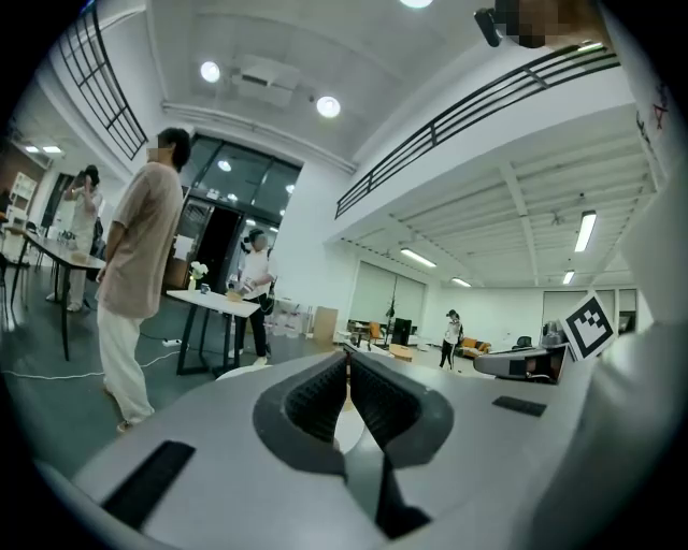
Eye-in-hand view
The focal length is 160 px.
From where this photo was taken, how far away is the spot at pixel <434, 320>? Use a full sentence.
Looking through the camera, the spot at pixel <434, 320> is about 238.9 in away.
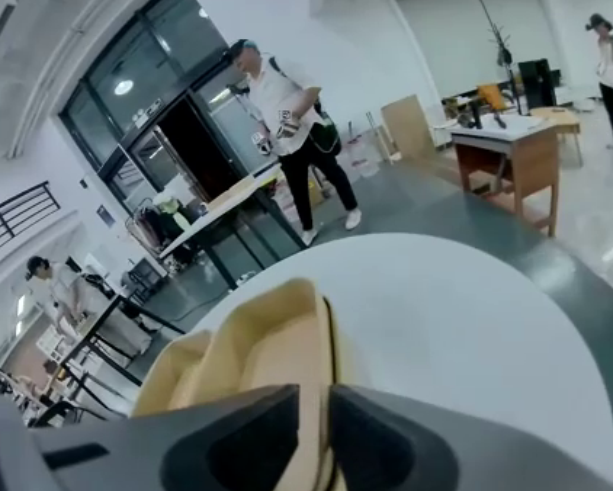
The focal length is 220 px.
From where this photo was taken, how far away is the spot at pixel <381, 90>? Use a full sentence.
Looking through the camera, the spot at pixel <381, 90> is about 110.4 in away.
